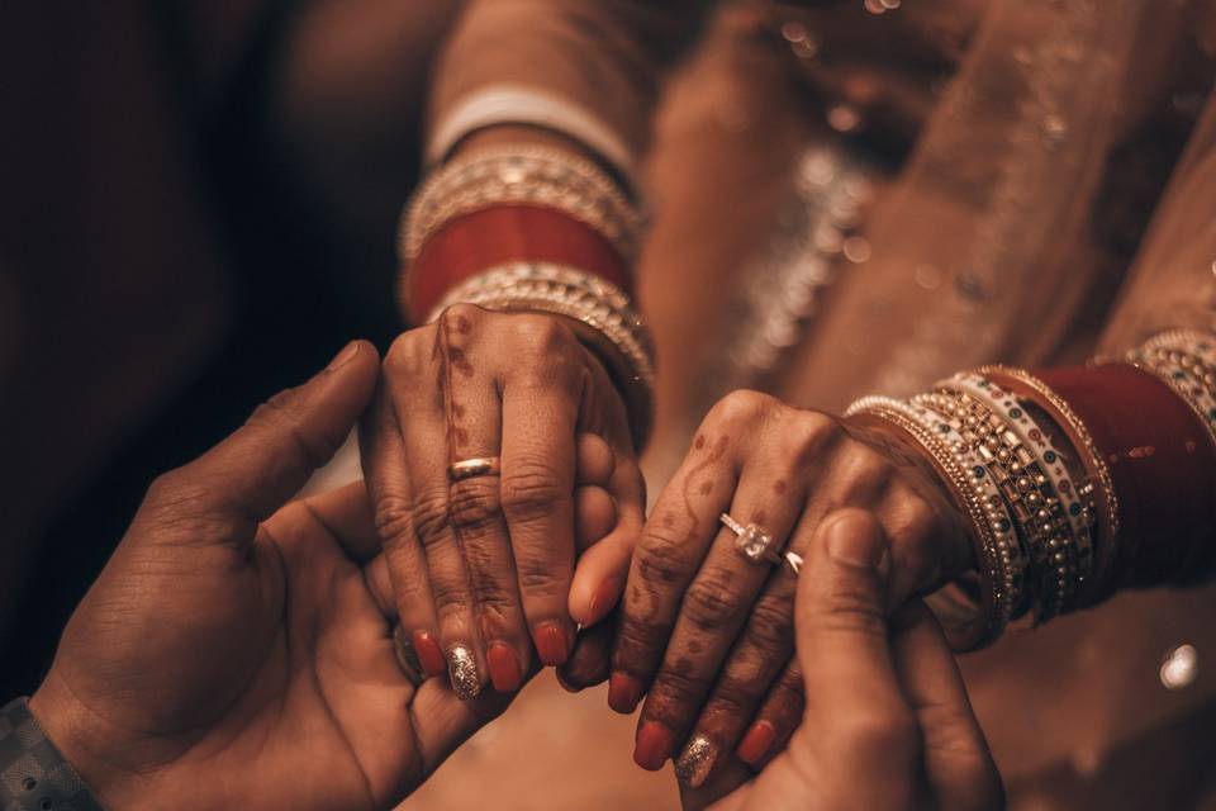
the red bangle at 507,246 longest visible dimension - 2.4 in
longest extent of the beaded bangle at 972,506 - 2.6 in
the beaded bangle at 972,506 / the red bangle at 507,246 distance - 6.4 in
